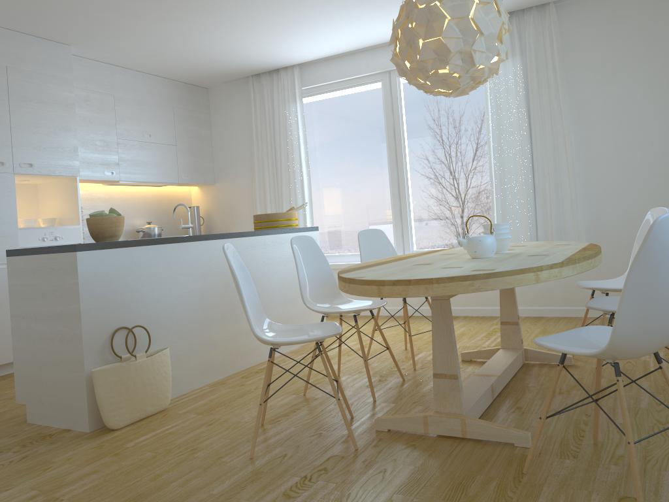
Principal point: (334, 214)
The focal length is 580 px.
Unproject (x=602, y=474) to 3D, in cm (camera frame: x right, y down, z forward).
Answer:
(93, 91, 202)

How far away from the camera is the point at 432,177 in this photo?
5680mm

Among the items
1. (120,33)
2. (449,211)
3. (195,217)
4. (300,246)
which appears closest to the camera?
(300,246)

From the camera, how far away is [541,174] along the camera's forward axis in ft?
16.5

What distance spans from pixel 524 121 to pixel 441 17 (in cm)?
251

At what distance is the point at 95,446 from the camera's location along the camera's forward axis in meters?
2.71

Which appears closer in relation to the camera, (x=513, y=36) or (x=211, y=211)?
(x=513, y=36)

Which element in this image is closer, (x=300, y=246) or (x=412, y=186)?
(x=300, y=246)

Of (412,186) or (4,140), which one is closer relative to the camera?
(4,140)

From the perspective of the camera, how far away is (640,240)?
11.6ft

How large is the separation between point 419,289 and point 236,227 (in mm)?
4903

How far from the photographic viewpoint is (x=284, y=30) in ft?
16.8

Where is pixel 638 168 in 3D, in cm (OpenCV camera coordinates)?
(249, -38, 472)

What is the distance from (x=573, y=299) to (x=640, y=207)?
94 centimetres

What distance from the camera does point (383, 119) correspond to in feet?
19.4

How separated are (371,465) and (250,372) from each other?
1791 millimetres

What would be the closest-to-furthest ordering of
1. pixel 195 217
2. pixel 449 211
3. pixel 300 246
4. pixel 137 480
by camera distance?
pixel 137 480 < pixel 300 246 < pixel 449 211 < pixel 195 217

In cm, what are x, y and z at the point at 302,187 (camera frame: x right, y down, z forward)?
(-34, -29, 621)

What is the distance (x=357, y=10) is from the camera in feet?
15.7

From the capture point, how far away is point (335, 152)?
6.21m

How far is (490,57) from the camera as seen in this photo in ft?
9.61

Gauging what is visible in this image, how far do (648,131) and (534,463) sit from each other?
349cm

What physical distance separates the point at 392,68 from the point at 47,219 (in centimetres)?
351
